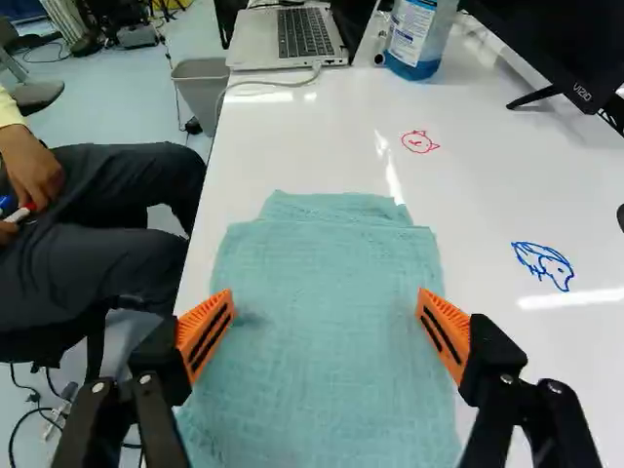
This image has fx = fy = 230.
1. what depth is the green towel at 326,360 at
About 16.7 centimetres from the camera.
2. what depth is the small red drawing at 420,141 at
About 31.5 centimetres from the camera.
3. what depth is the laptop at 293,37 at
About 46.8 centimetres from the camera.
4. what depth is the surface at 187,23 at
About 267.2 centimetres from the camera.
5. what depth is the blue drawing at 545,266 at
About 21.9 centimetres from the camera.
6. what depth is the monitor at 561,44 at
About 30.2 centimetres from the camera.
